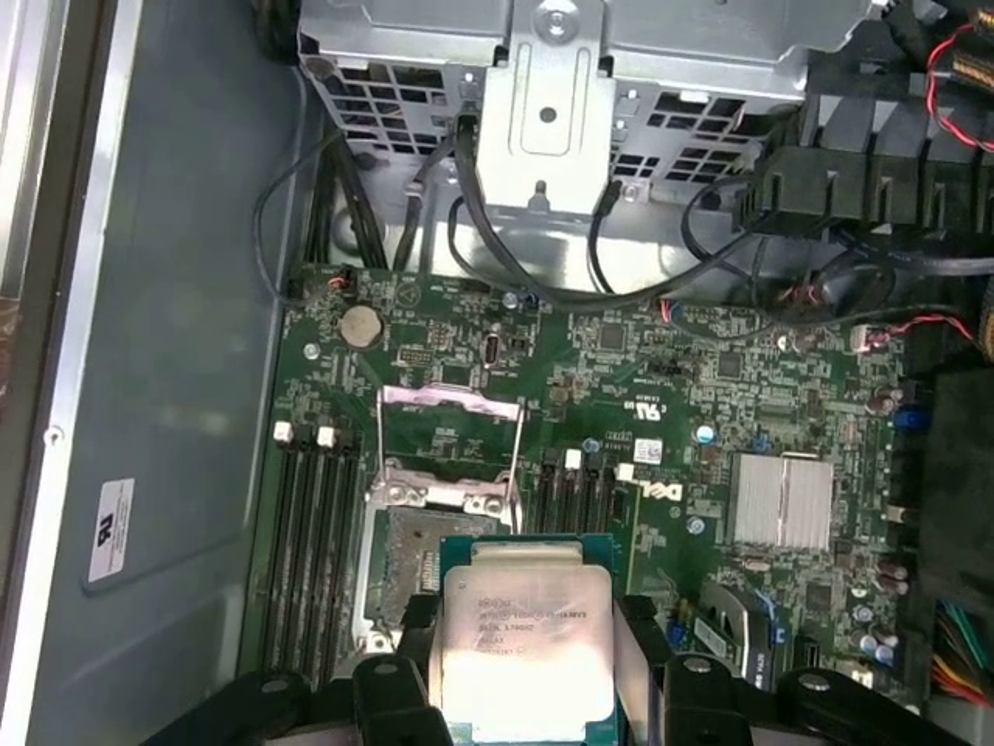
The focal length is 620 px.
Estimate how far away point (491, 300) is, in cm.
30.5
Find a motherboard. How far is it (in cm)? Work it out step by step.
Pixel: (446, 407)
Edge pixels: (263, 473), (887, 495)
Size in pixels = sqrt((887 - 263)**2 + (495 - 473)**2) = 624 px
Real size ~ 30.1 cm
Depth = focal length * real size / size in pixels = 620 * 30.1 / 624 = 29.9 cm
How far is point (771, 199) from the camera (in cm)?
23.0
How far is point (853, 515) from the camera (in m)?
0.293
